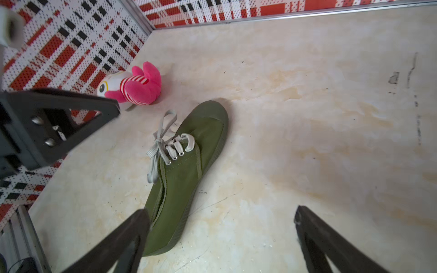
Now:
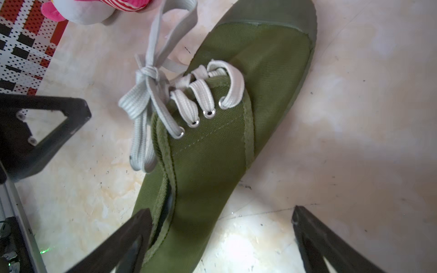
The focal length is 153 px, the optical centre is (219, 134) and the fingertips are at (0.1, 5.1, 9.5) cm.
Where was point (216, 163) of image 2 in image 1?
[184, 175]
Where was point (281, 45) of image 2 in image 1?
[211, 125]
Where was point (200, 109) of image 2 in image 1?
[177, 152]
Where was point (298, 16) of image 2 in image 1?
[217, 114]
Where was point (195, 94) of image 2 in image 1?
[175, 147]
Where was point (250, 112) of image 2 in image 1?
[199, 152]
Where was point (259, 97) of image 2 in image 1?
[203, 146]
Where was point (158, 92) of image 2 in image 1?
[161, 147]
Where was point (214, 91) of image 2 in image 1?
[183, 145]
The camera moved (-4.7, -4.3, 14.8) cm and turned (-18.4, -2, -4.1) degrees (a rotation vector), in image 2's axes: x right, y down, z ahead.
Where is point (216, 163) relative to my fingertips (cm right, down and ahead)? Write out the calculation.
In image 1: (184, 175)
Lens distortion: small, but non-square pixels can throw off triangulation
Depth by eye ≈ 10.8 cm
Right of the camera = (x − centre x) × depth ÷ focal length = (216 − 219) × 10.8 ÷ 153 = -0.2 cm
Down from the camera = (y − centre y) × depth ÷ focal length = (163 − 134) × 10.8 ÷ 153 = 2.0 cm
From the fingertips = (right, down, depth) − fingertips = (-0.2, 2.0, 10.8) − (0.1, 5.1, 9.5) = (-0.3, -3.1, 1.3) cm
Between the fingers? no
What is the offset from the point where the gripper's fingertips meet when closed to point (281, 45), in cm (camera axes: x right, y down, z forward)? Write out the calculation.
In image 1: (211, 125)
Lens distortion: small
With the camera's turn undone = (211, 125) rotated by (18.4, 2, 4.1) degrees = (219, 73)
Disparity in x = 219 − 281 = -62 px
Pixels from centre = 219 − 219 = 0 px
Depth = (focal length × move right − pixels from centre × move ahead) ÷ disparity = (153 × (-4.7) − 0 × 14.8) ÷ (-62) = (-719.1 − 0) ÷ (-62) = -719.1 ÷ (-62) = 11.6 cm
Right of the camera ≈ 4.7 cm
Down from the camera ≈ -6.3 cm
From the fingertips = (right, down, depth) − fingertips = (4.7, -6.3, 11.6) − (0.1, 5.1, 9.5) = (4.6, -11.4, 2.1) cm
Between the fingers? no
